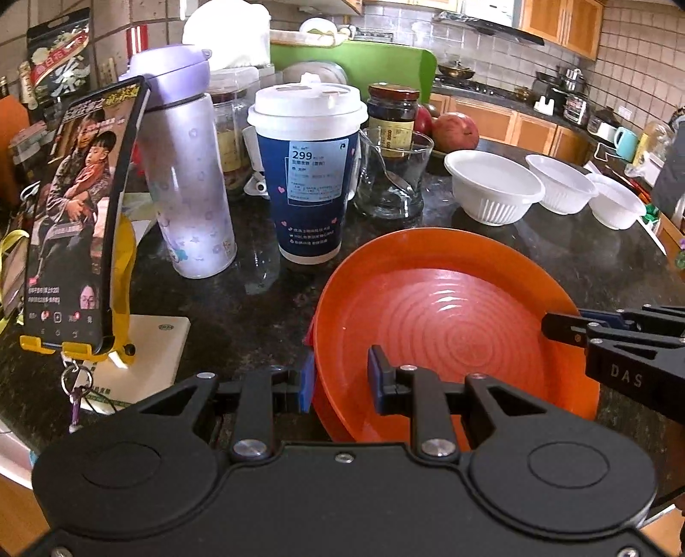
Input: Camera distance of the spot at pixel column 390, row 145? No need to be exact.
Output: It's roughly 39 cm from the lens.
Input: Need depth of the spot at pixel column 300, row 320 from the camera. No need to be exact.
Output: 25 cm, roughly.
Input: In three-dimensional space, how far apart are the spot at pixel column 390, row 145 and the spot at pixel column 236, row 86? No need to be exact.
Output: 21 cm
Input: Pick the farther one: the spot at pixel column 236, row 86 or the spot at pixel column 240, row 326.
Output: The spot at pixel column 236, row 86 is the farther one.
Input: Camera distance of the spot at pixel column 214, row 142? No need to be exact.
Output: It's about 22 cm away.
Input: The spot at pixel column 300, row 320 is how far from the spot at pixel column 240, row 326? No need to be exact.
Output: About 5 cm, straight-line.
Input: distance from the spot at pixel column 333, row 339 to the spot at pixel column 214, row 142? No need to be exact.
Output: Straight line: 18 cm.
